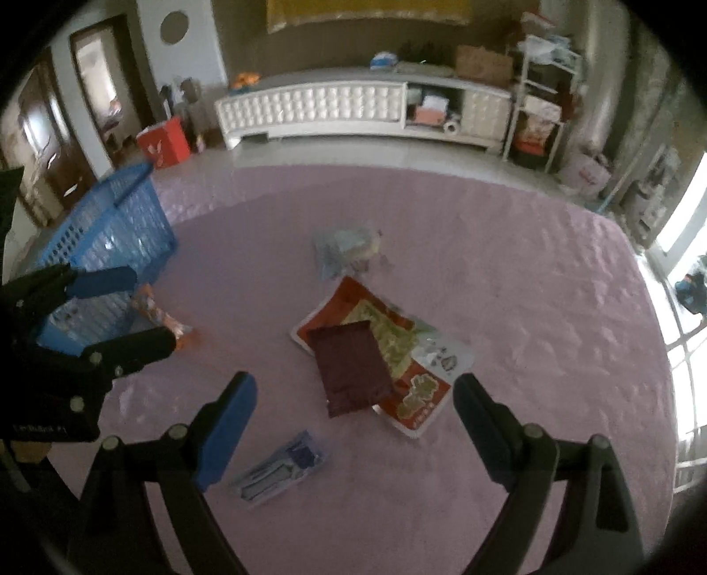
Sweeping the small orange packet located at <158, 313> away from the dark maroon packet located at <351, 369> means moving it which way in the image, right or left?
left
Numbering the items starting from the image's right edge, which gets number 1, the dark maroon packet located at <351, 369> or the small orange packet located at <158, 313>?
the dark maroon packet
